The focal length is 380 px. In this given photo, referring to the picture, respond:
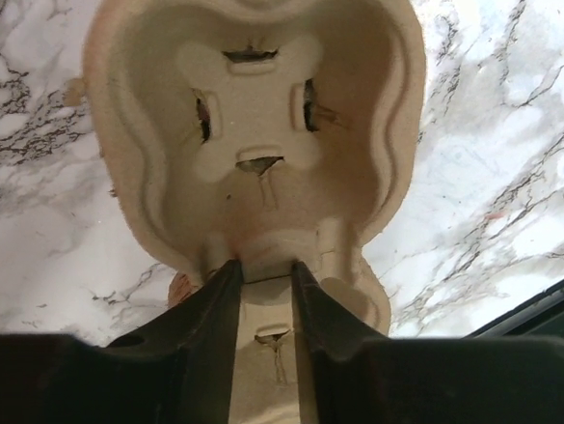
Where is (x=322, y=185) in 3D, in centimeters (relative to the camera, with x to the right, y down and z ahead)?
(1.6, -1.0, 15.0)

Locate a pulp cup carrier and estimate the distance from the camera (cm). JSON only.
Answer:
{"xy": [260, 108], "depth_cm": 14.9}

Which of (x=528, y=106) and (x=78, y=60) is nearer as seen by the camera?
(x=78, y=60)

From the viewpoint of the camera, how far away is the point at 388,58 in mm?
114

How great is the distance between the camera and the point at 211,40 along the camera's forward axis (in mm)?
124

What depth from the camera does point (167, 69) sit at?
0.412 ft

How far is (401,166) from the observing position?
128 mm

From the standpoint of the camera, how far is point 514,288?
0.892 feet

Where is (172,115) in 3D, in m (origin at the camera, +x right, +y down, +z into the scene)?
(-0.038, -0.034, 0.132)

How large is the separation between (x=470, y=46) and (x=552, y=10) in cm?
4.0

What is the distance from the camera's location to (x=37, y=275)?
0.731 ft

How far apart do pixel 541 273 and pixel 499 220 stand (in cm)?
6.7

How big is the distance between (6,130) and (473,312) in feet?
1.035

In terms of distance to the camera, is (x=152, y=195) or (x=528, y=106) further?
(x=528, y=106)

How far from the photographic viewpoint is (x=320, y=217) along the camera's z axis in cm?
14.6

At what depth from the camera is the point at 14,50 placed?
164 millimetres

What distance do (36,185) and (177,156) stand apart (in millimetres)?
106

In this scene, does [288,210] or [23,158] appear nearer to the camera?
[288,210]
